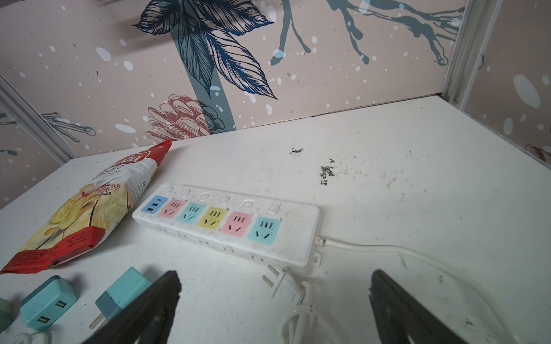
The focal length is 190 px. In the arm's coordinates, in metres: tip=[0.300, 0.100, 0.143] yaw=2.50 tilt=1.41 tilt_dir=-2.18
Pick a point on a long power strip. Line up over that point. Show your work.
Long power strip: at (298, 235)
Where the gripper would land: below the picture
Offset right in the picture: about 0.009 m
Offset up in the picture: about 0.094 m
Picture right, in the arm's axes = (cos(yaw), sin(yaw)) = (cos(2.50), sin(2.50)) = (-0.801, 0.598)
Picture up, in the arm's axes = (-sin(yaw), cos(yaw)) = (-0.598, -0.801)
Move = offset right * picture right + offset up * picture up = 0.009 * (-0.801, 0.598) + 0.094 * (-0.598, -0.801) = (-0.063, -0.070) m
Target = tip + move = (0.300, 0.100) + (-0.063, -0.070) = (0.237, 0.030) m
Distance to move = sqrt((-0.063)^2 + (-0.070)^2) = 0.094 m
Lined up before moving (within 0.02 m)? 0.094 >= 0.02, so no
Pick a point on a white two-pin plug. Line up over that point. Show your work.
White two-pin plug: at (278, 283)
Where the gripper would land: below the picture
Offset right in the picture: about -0.017 m
Offset up in the picture: about 0.048 m
Picture right, in the arm's axes = (cos(yaw), sin(yaw)) = (cos(2.50), sin(2.50)) = (-0.801, 0.598)
Picture up, in the arm's axes = (-sin(yaw), cos(yaw)) = (-0.598, -0.801)
Move = offset right * picture right + offset up * picture up = -0.017 * (-0.801, 0.598) + 0.048 * (-0.598, -0.801) = (-0.015, -0.049) m
Target = tip + move = (0.300, 0.100) + (-0.015, -0.049) = (0.285, 0.051) m
Distance to move = sqrt((-0.015)^2 + (-0.049)^2) = 0.051 m
Lined up before moving (within 0.02 m)? 0.051 >= 0.02, so no
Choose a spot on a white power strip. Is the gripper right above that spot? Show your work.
White power strip: at (227, 226)
Where the gripper would land: below the picture
Offset right in the picture: about -0.084 m
Offset up in the picture: about 0.121 m
Picture right, in the arm's axes = (cos(yaw), sin(yaw)) = (cos(2.50), sin(2.50)) = (-0.801, 0.598)
Picture up, in the arm's axes = (-sin(yaw), cos(yaw)) = (-0.598, -0.801)
Move = offset right * picture right + offset up * picture up = -0.084 * (-0.801, 0.598) + 0.121 * (-0.598, -0.801) = (-0.005, -0.147) m
Target = tip + move = (0.300, 0.100) + (-0.005, -0.147) = (0.295, -0.047) m
Distance to move = sqrt((-0.005)^2 + (-0.147)^2) = 0.147 m
Lined up (within 0.02 m)? 0.147 >= 0.02, so no
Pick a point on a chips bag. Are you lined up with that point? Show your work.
Chips bag: at (86, 214)
Where the gripper would land: below the picture
Offset right in the picture: about -0.311 m
Offset up in the picture: about 0.159 m
Picture right, in the arm's axes = (cos(yaw), sin(yaw)) = (cos(2.50), sin(2.50)) = (-0.801, 0.598)
Picture up, in the arm's axes = (-sin(yaw), cos(yaw)) = (-0.598, -0.801)
Move = offset right * picture right + offset up * picture up = -0.311 * (-0.801, 0.598) + 0.159 * (-0.598, -0.801) = (0.154, -0.313) m
Target = tip + move = (0.300, 0.100) + (0.154, -0.313) = (0.454, -0.213) m
Distance to move = sqrt(0.154^2 + (-0.313)^2) = 0.349 m
Lined up (within 0.02 m)? 0.349 >= 0.02, so no
